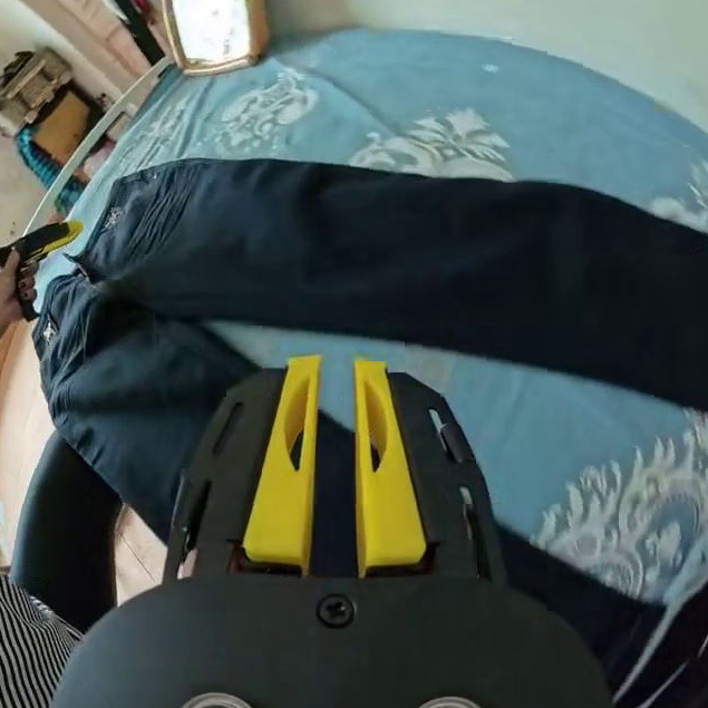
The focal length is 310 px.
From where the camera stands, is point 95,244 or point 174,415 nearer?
point 174,415

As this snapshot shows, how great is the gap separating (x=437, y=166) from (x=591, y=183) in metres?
0.176

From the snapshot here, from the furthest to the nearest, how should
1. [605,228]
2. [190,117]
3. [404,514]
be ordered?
[190,117] > [605,228] > [404,514]

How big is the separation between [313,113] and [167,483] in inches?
21.17

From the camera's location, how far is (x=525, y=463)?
0.720ft

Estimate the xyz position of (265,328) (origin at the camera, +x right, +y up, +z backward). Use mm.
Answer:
(-91, 27, -315)

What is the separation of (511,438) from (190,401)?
316 mm

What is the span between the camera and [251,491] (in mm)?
68

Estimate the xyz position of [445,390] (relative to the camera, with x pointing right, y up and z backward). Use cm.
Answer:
(7.6, -3.0, -25.2)

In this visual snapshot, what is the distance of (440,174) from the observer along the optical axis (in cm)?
30.7

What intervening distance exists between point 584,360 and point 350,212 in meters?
0.271

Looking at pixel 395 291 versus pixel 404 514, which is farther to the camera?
pixel 395 291

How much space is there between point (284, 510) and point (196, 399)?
0.943 ft

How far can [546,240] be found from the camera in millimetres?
258

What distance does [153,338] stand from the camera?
1.129ft

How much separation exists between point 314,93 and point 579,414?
56.9 cm

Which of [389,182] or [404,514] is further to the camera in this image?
[389,182]

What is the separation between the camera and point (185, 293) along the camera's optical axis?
352 millimetres

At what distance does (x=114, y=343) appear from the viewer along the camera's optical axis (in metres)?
0.362

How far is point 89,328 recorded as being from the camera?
1.222 feet

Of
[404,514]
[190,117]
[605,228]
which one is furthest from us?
[190,117]

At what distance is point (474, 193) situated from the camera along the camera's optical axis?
0.950 feet

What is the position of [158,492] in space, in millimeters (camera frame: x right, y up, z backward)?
(-217, -152, -285)
